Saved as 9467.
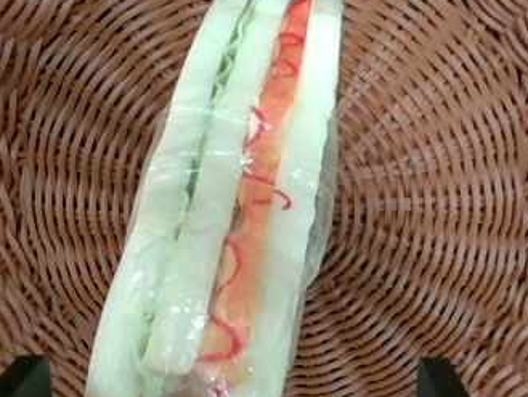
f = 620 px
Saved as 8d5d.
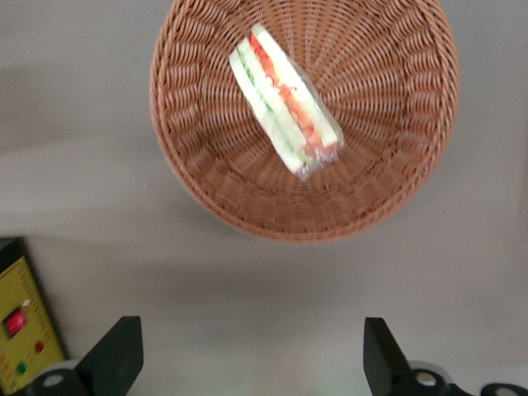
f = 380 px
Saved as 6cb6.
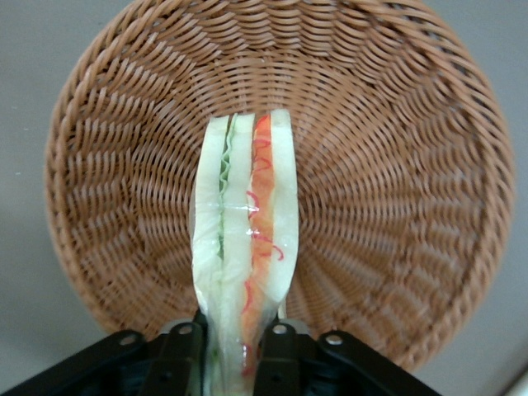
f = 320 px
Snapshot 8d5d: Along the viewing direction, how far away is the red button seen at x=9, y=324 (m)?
0.451
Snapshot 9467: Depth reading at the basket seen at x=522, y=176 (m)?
0.248
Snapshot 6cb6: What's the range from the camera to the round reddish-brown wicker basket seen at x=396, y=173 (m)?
0.228
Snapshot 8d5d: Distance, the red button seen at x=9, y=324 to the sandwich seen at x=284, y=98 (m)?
0.409
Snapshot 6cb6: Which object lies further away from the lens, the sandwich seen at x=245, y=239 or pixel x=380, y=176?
pixel x=380, y=176
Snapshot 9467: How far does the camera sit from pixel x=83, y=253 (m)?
0.271
